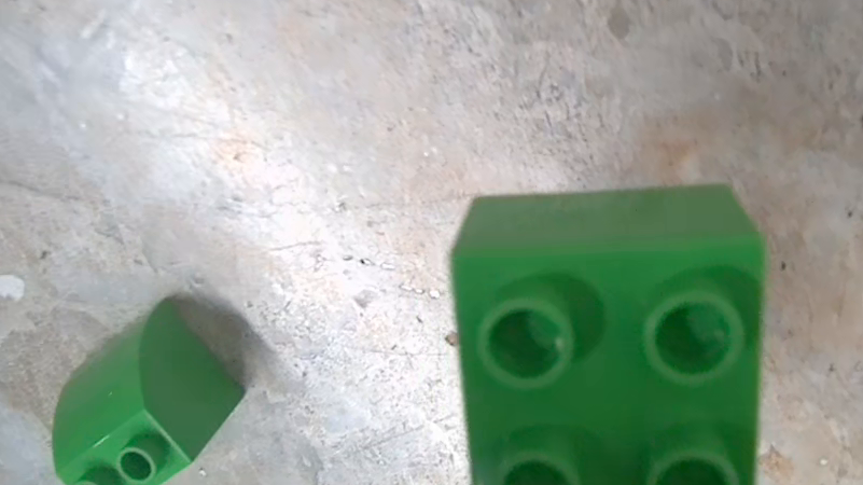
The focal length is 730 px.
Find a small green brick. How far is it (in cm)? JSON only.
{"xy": [153, 397], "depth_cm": 16.9}
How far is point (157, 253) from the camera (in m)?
0.185
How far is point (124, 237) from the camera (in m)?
0.184
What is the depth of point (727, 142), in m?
0.165
